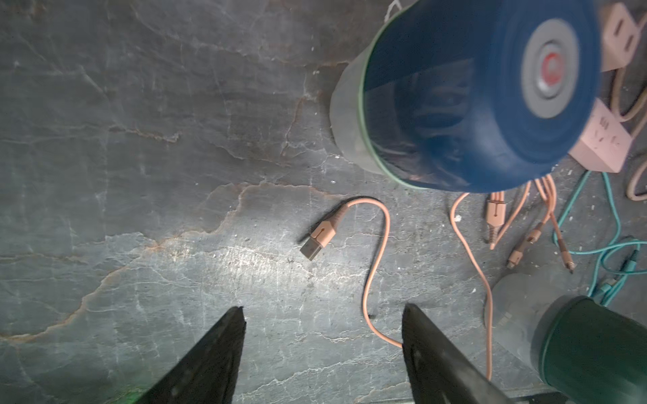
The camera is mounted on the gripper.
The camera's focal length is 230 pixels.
Relative to the surface at (240, 34), how far back does the surface at (511, 217) sit?
A. 0.112 m
B. 0.026 m
C. 0.013 m
D. 0.054 m
Answer: A
Distance from camera to the surface at (315, 184) minus distance to the surface at (493, 96): what is it?
A. 0.027 m
B. 0.101 m
C. 0.053 m
Answer: B
what depth is the surface at (122, 390) at
A. 0.539 m
B. 0.081 m
C. 0.153 m
D. 0.287 m
Answer: C
In this photo, does the surface at (233, 321) lie less than 0.2 m from the point the shot was taken from?
A. No
B. Yes
Answer: B
Find the distance between the surface at (547, 41) and the camera.
A. 0.121 m
B. 0.077 m
C. 0.031 m
D. 0.048 m
Answer: B
Measure the surface at (240, 34) to the surface at (233, 321), straight line.
A. 0.316 m
B. 0.153 m
Answer: B
